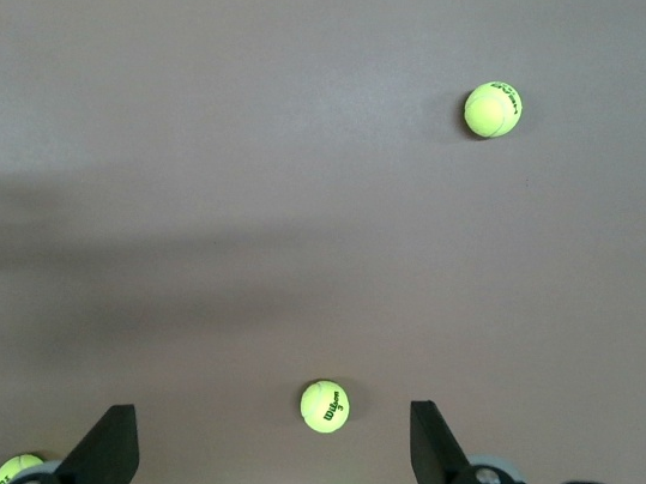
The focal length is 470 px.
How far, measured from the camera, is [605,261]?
0.659 metres

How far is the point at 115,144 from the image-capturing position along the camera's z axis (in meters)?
0.613

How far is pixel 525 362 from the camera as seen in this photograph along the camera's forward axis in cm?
68.4

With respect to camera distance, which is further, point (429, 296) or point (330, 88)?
point (429, 296)

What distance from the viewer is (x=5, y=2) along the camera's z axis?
0.577 m

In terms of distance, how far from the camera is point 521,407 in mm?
697

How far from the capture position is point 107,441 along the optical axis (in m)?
0.128

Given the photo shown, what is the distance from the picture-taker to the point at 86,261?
25.24 inches

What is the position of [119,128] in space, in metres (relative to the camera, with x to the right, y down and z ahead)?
(-0.274, -0.152, 0.610)

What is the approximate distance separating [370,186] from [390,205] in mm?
37

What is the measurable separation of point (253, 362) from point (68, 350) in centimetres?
27.2

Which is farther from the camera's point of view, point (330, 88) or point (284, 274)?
point (284, 274)

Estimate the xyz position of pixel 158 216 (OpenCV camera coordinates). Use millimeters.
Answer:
(-227, -36, 632)

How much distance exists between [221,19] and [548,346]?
2.099ft

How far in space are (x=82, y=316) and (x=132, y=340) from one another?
8.0 centimetres

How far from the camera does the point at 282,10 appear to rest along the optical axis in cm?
58.8

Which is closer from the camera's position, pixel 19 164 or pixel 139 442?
pixel 19 164

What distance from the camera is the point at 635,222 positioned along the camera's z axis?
64.9 cm

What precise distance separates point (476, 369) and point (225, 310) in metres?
0.374

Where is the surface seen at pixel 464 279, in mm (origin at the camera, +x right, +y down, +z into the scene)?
(198, 53, 659)

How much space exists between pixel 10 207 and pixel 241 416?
1.459 ft
